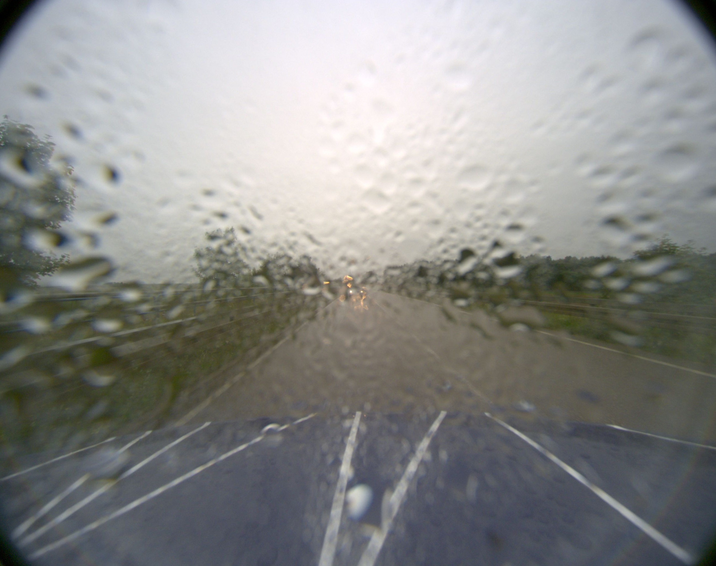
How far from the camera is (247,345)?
6.21 metres

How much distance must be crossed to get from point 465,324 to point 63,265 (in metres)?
14.6

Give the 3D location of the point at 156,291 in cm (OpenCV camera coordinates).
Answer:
(-1105, 30, 1371)

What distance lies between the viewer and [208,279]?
19.1 metres

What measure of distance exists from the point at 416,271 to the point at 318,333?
47544 millimetres

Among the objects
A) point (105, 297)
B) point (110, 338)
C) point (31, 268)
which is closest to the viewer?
point (110, 338)

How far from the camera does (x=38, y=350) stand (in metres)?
5.56

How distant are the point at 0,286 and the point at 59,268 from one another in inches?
107

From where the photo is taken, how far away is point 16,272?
7.51 metres

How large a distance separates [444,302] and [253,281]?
16.1m

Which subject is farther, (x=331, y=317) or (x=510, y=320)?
(x=331, y=317)

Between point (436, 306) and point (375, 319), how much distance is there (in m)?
6.80

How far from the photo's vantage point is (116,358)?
3.37m

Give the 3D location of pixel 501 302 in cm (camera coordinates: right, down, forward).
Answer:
(612, 71, 1086)

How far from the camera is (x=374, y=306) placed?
17.2 meters

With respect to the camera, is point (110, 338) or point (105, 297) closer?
point (110, 338)

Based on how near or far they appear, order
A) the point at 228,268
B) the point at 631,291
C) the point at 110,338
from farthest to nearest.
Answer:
the point at 228,268 → the point at 631,291 → the point at 110,338

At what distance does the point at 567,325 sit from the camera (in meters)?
7.26

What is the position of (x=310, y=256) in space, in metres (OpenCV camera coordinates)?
(-9.51, -5.78, 48.67)

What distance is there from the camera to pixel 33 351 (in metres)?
5.34

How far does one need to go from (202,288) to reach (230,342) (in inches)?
460

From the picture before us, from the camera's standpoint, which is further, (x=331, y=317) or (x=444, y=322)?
(x=331, y=317)

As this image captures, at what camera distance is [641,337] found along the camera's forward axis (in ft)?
19.4
